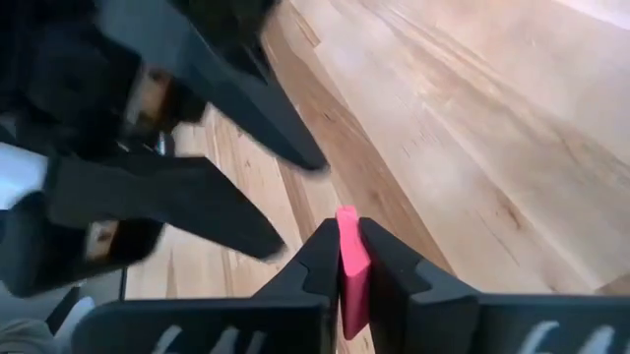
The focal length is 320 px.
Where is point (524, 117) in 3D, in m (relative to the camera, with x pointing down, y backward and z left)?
(-0.032, -0.168, -0.109)

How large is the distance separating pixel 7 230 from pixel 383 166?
19.0 cm

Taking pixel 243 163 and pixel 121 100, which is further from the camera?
pixel 243 163

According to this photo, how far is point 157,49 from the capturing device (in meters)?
0.095

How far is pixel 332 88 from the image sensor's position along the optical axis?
286mm

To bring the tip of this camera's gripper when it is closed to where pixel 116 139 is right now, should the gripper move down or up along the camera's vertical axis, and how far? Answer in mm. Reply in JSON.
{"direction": "up", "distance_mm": 32}

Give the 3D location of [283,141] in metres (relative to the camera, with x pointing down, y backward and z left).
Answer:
(-0.011, -0.099, 0.011)

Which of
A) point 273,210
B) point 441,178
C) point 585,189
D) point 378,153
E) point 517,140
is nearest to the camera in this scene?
point 585,189

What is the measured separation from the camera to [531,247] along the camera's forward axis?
14.7 cm

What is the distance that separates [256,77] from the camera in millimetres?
94

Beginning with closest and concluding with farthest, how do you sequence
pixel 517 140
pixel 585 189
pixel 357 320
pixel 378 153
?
pixel 357 320
pixel 585 189
pixel 517 140
pixel 378 153

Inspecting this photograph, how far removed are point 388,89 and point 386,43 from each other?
4.7 cm

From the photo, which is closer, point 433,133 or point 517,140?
point 517,140

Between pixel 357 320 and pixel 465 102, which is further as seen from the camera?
pixel 465 102

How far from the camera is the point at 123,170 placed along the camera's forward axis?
0.105 metres

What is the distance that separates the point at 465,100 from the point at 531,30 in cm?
5.2

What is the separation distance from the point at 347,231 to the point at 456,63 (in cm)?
16.6

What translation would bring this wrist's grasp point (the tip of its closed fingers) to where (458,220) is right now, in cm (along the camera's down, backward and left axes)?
(0.5, -6.4, -6.4)

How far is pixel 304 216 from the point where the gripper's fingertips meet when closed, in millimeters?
147

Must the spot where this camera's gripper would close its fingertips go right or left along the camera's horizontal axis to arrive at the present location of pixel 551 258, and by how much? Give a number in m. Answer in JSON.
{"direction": "right", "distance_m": 0.092}

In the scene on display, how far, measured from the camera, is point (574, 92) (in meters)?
0.157

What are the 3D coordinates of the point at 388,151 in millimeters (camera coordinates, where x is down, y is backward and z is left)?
(-18, -221, -47)

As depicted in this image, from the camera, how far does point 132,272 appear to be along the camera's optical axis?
1.435 ft

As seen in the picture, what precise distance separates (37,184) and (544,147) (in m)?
0.216

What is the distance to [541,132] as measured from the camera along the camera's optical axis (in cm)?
16.0

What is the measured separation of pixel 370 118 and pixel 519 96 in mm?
99

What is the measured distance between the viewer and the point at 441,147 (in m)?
0.195
